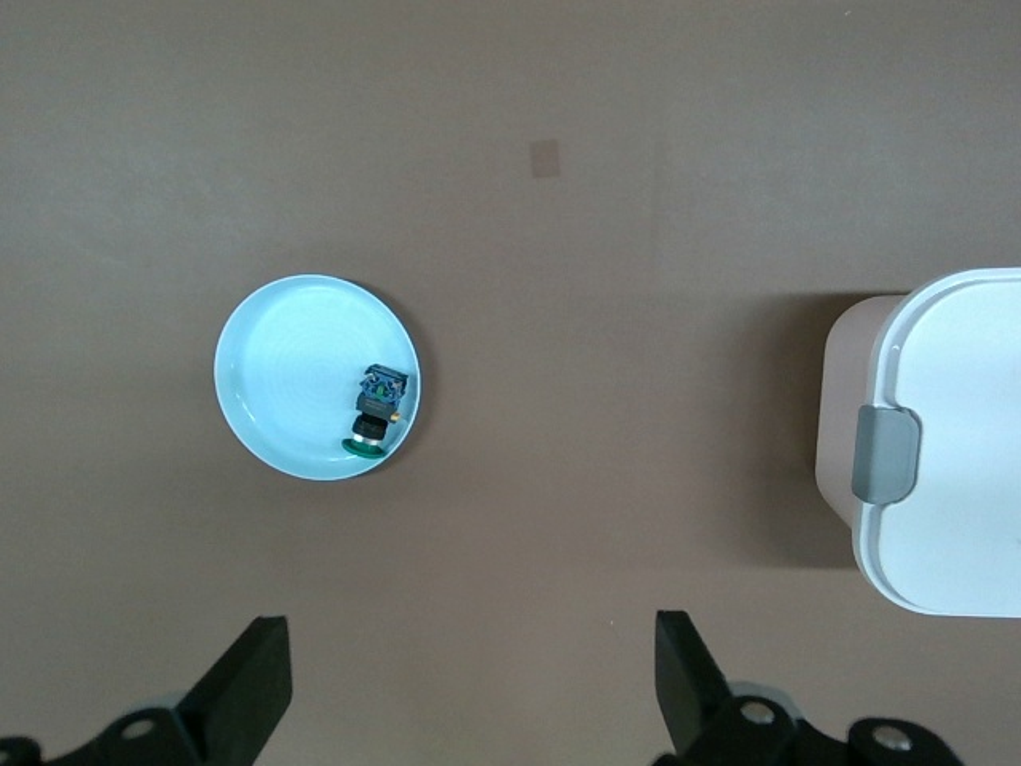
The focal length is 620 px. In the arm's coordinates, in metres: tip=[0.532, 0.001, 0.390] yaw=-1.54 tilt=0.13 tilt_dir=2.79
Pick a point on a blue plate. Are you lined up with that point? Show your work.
Blue plate: at (295, 359)
Spot straight below the gripper: (525, 368)
Offset right in the image ≈ -0.207 m
Offset up in the image ≈ 0.010 m
Image right, in the arm's axes = (cos(yaw), sin(yaw)) = (cos(-1.54), sin(-1.54)) = (0.031, -1.000)
Image up, in the arm's axes = (-sin(yaw), cos(yaw)) = (1.000, 0.031)
Move = offset right × image right + offset up × image up = -0.207 × (0.031, -1.000) + 0.010 × (1.000, 0.031) = (0.004, 0.207) m
Target = tip + move = (0.532, 0.001) + (0.004, 0.207) = (0.536, 0.208) m
Distance to move = √(0.004² + 0.207²) = 0.207 m
Lined up (within 0.02 m)? 0.207 ≥ 0.02, so no
